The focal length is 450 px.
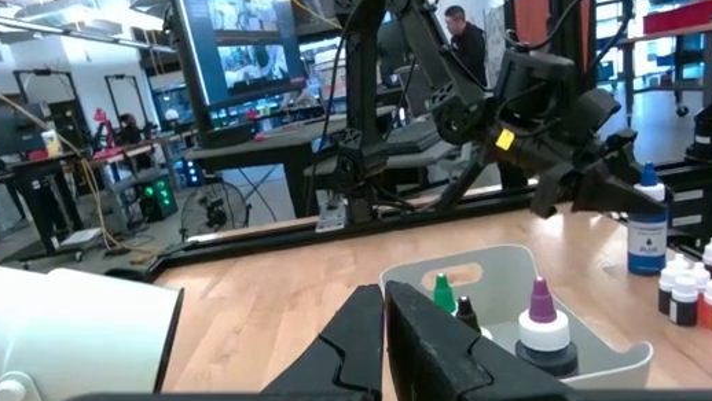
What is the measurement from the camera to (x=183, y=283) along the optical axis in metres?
0.700

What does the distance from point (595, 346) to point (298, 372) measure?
1.004ft

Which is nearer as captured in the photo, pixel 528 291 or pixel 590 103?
pixel 528 291

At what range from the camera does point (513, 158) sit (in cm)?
54.1

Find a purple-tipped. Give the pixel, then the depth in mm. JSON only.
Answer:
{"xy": [540, 334], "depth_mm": 256}

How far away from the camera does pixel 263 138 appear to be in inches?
50.73

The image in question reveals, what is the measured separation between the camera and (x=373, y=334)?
0.248ft

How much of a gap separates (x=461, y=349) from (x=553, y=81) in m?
0.510

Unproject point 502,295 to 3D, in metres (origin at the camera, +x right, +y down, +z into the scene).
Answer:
(0.141, 0.093, 0.433)

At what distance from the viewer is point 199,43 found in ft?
4.018

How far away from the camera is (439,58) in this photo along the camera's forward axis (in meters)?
0.587

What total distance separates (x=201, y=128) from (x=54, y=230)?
10.723ft

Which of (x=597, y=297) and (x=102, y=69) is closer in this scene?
(x=597, y=297)

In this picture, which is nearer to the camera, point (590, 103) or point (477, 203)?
point (590, 103)

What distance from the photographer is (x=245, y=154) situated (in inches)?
47.76

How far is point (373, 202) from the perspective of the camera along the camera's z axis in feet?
2.572

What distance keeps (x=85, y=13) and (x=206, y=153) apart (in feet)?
14.080

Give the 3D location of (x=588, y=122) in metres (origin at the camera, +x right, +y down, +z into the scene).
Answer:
(0.246, -0.082, 0.483)
